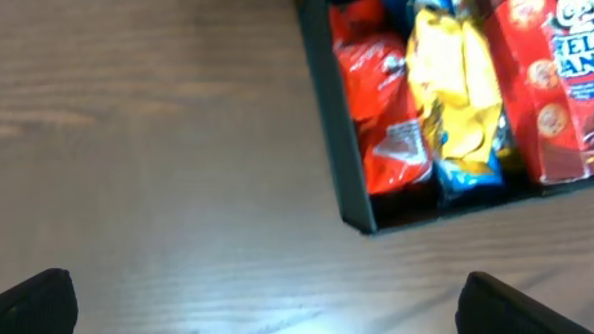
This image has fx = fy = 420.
[INFO] lateral move to align with the container at 344,145: 6 centimetres to the right
[INFO] side offset from the fingertips to the red box at 563,66: 19 centimetres to the right
[INFO] the container at 344,145 depth along approach from the gripper tips: 19 centimetres
[INFO] the red box at 563,66 along-axis distance ahead of gripper: 19 centimetres
